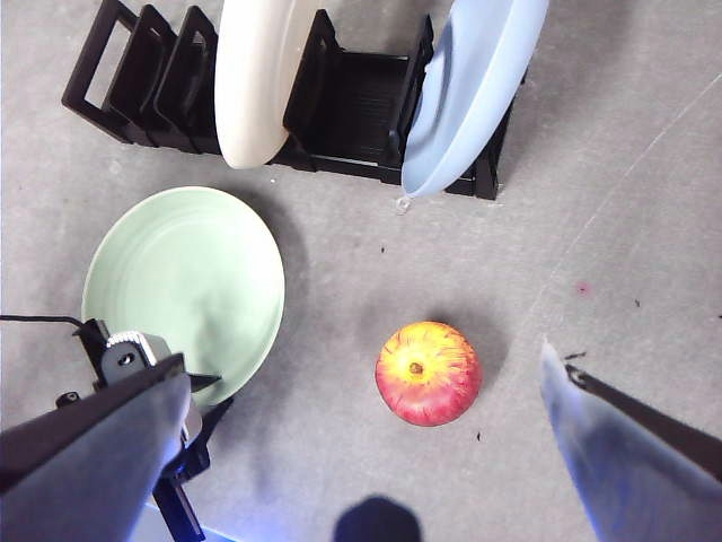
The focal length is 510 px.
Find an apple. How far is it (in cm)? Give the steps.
Pixel: (429, 374)
Opposite edges: (390, 337), (465, 412)
Size in pixels = √((465 - 390)² + (412 - 337)²) = 106 px
True size ≈ 6.9 cm
Depth = focal length × true size / size in pixels = 510 × 6.9 / 106 = 33.2 cm
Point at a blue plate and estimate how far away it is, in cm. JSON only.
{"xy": [474, 92], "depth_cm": 27.5}
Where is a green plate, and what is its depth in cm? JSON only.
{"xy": [182, 283], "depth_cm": 47.6}
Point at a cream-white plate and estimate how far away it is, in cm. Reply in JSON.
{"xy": [254, 79], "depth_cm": 31.8}
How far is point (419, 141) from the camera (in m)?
0.42
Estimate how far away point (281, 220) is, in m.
0.47
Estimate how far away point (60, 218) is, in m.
0.54
